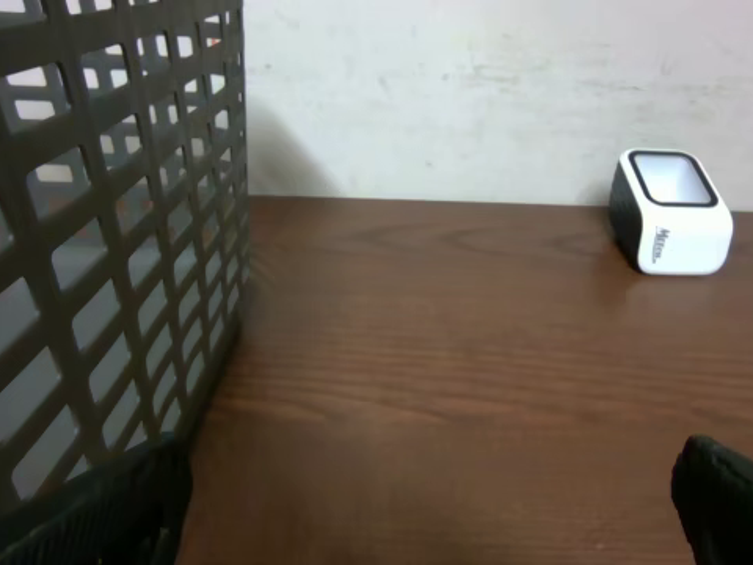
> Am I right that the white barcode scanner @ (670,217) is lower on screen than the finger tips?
No.
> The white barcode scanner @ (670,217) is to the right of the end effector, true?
Yes.
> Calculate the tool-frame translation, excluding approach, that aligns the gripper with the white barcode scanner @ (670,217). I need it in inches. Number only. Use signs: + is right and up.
8.7, -3.1
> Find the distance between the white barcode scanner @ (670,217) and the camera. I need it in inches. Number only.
18.4
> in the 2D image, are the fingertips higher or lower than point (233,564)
Higher.
